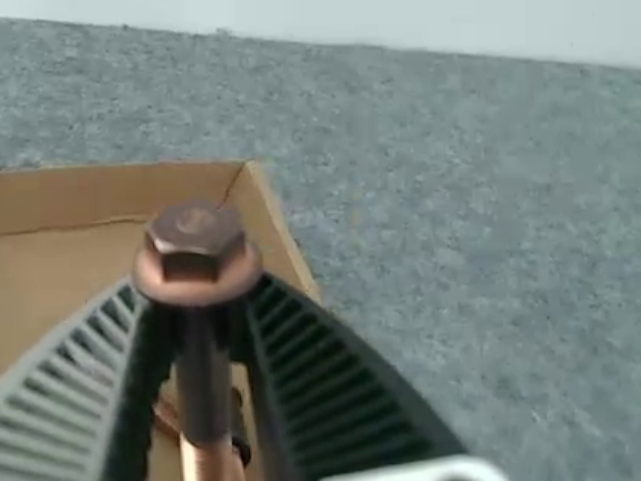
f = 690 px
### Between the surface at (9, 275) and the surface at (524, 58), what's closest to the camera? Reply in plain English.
Looks like the surface at (9, 275).

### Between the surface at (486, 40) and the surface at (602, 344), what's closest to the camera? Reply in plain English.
Looks like the surface at (602, 344).

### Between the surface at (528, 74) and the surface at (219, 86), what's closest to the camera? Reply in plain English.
Looks like the surface at (219, 86).

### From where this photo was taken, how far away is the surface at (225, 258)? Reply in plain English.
It's about 103 mm away.

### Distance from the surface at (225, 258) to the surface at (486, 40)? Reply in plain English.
I get 496 mm.

